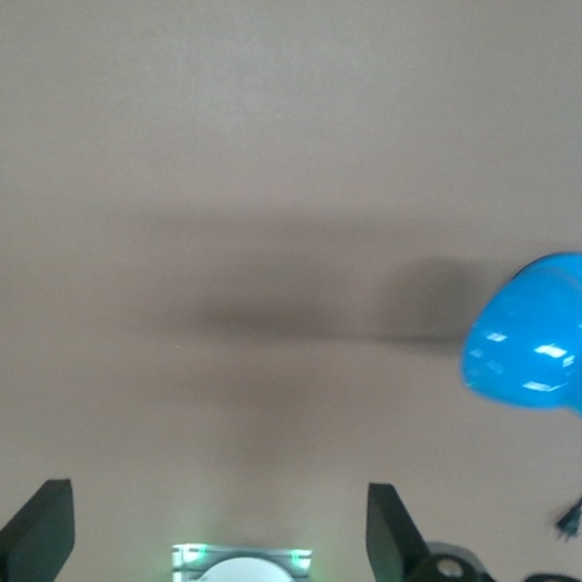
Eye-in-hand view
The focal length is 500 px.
1. Should you shift left or right to be lined up with the lamp seen at column 543, row 349? Answer in a sentence.
To grasp the lamp seen at column 543, row 349, the jaws have to slide right.
2. Estimate the camera's range to the lamp seen at column 543, row 349. Answer in a sentence.
The lamp seen at column 543, row 349 has a depth from the camera of 338mm.
